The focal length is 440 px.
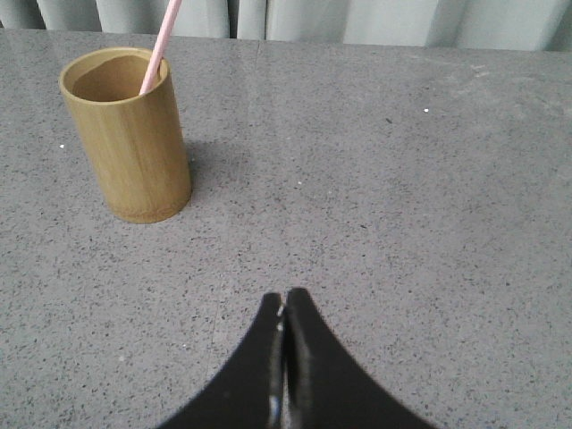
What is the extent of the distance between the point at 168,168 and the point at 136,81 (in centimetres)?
7.9

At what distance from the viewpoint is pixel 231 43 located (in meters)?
0.64

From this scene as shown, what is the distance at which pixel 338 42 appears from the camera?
69.4 cm

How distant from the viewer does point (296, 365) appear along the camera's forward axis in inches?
3.38

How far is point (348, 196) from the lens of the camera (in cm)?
43.2

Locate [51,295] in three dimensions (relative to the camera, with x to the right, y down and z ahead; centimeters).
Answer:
(-18.1, 7.1, 34.7)

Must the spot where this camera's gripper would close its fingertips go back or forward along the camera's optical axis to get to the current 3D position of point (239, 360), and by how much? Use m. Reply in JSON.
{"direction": "back", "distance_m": 0.036}

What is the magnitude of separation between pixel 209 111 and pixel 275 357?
470mm

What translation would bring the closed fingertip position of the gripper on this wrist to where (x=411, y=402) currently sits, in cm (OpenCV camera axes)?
(8.4, 10.2, 18.2)

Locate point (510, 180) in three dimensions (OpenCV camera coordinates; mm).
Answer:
(233, -25, 455)

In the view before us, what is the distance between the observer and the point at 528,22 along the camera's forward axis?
2.072 ft

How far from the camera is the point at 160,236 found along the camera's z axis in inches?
15.32

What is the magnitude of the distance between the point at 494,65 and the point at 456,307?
41.3 centimetres

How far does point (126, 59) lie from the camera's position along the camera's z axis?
35.9 cm

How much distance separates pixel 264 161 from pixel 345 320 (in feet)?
0.64

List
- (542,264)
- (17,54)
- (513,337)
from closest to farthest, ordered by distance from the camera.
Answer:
(513,337), (542,264), (17,54)

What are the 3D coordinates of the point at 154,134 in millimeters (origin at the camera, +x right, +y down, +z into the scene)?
(-98, -53, 334)

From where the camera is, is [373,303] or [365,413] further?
[373,303]

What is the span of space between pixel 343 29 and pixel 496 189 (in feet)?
1.21

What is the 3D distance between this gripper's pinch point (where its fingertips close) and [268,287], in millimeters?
244

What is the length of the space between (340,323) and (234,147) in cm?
23.0

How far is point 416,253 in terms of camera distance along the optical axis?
0.39 meters

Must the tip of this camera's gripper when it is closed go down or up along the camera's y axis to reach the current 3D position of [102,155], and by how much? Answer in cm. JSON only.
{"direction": "up", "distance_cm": 6.9}

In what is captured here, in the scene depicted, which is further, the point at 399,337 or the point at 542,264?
the point at 542,264

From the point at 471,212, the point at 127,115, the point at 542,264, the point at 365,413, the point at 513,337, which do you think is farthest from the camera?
the point at 471,212

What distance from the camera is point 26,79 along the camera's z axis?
0.56 metres
